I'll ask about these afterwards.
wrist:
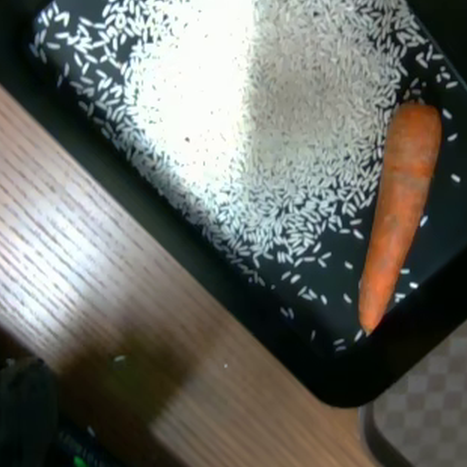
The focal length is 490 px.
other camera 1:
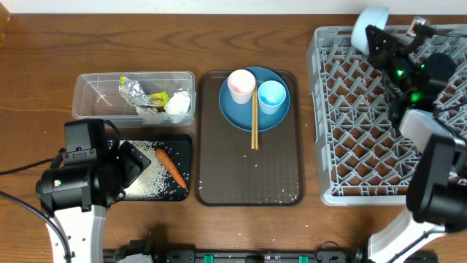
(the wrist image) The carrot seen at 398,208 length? Approximately 12.4 cm
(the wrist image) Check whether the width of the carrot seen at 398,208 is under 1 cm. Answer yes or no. No
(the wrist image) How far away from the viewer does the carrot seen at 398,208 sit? Approximately 25.9 cm
